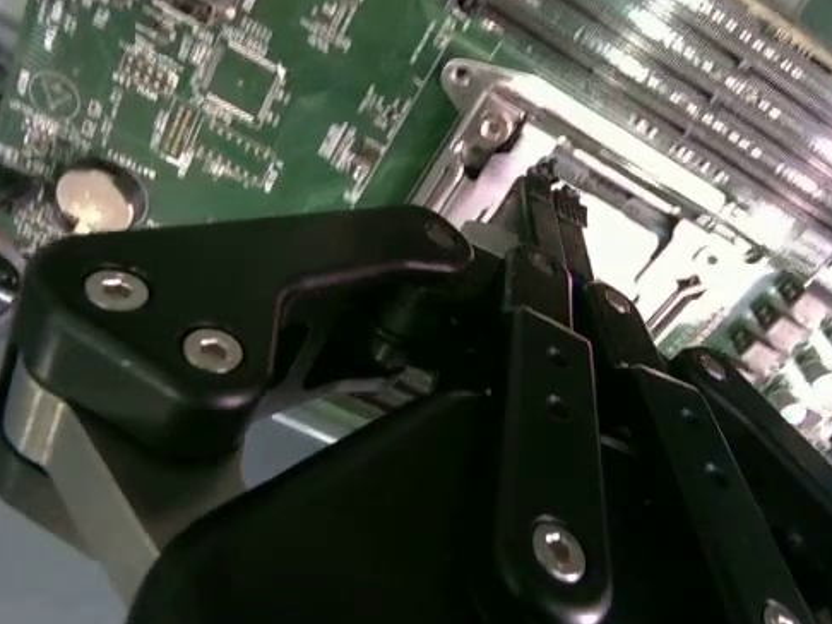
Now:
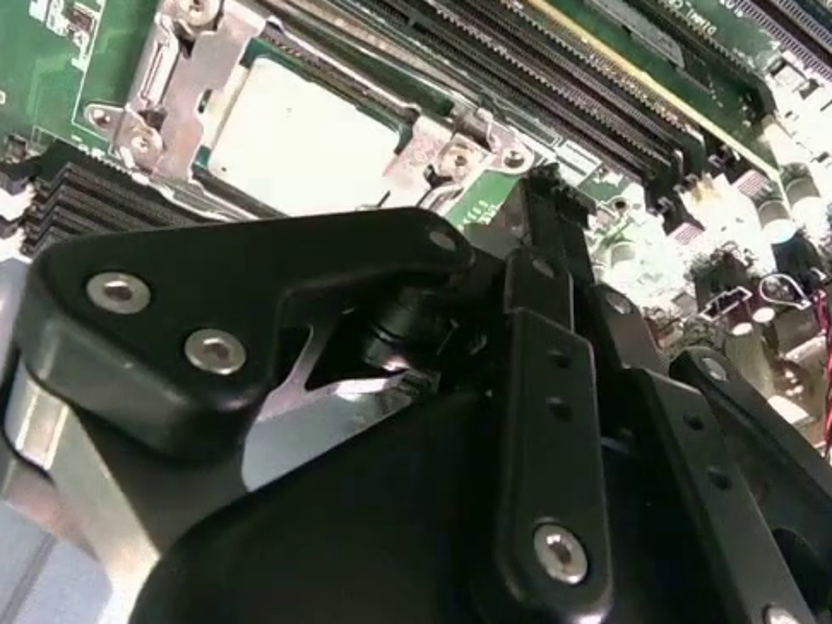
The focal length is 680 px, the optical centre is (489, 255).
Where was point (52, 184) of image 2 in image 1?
hidden
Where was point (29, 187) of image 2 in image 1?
hidden
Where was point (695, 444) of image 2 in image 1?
on the gripper
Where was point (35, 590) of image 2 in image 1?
out of view
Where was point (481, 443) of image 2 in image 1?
on the gripper
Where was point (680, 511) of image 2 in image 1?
on the gripper
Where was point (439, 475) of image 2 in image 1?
on the gripper
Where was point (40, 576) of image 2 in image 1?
out of view
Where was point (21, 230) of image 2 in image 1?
hidden
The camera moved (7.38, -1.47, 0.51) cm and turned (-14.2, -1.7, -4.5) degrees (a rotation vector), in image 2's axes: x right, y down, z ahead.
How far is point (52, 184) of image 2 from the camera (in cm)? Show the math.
Same point in image 1: hidden, so can't triangulate
Estimated depth ≈ 18.5 cm
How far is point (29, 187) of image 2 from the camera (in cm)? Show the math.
Same point in image 1: hidden, so can't triangulate
Estimated depth ≈ 18.1 cm
